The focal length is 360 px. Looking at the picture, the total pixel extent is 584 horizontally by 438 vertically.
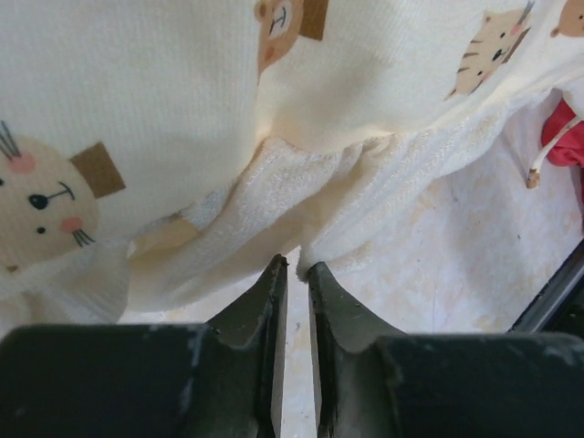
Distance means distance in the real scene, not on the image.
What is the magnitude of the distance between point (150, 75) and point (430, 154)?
106mm

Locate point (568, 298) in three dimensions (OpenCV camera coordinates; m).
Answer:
(0.352, 0.103, 0.457)

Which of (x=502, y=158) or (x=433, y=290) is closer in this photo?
(x=433, y=290)

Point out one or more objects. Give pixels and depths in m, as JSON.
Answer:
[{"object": "cushion", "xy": [137, 91], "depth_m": 0.064}]

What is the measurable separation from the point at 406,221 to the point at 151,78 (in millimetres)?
278

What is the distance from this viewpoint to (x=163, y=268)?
12.4 centimetres

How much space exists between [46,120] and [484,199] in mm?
383

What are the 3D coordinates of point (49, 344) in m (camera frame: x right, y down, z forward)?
(-0.023, 0.012, 0.033)

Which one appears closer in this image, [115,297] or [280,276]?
[115,297]

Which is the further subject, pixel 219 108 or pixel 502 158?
pixel 502 158

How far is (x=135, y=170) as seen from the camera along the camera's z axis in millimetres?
73

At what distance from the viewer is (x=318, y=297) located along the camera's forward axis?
10.3cm

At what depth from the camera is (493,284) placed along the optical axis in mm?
380

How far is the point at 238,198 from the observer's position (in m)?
0.11

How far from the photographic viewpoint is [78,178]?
0.07 meters

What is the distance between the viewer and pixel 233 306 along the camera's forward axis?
93 mm

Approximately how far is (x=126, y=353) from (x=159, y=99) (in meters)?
0.05

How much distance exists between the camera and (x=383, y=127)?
11.3cm
